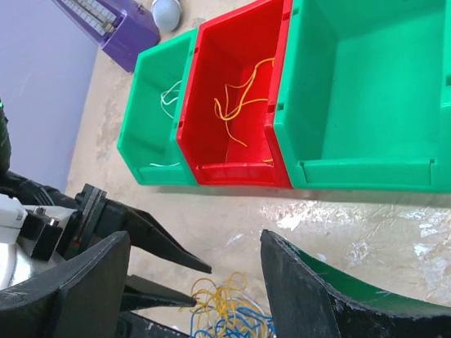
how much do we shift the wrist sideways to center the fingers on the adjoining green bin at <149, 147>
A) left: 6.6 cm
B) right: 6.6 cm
A
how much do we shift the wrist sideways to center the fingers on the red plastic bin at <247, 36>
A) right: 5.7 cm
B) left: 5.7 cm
A
